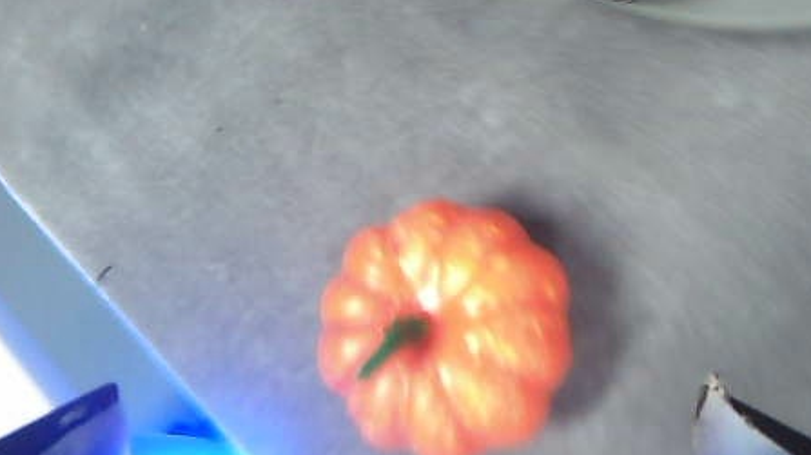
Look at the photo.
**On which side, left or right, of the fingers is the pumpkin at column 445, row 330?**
Right

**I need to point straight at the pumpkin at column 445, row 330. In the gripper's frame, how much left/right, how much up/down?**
1.0 centimeters to the right, 4.2 centimeters down

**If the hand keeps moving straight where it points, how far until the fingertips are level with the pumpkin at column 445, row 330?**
10.9 centimeters

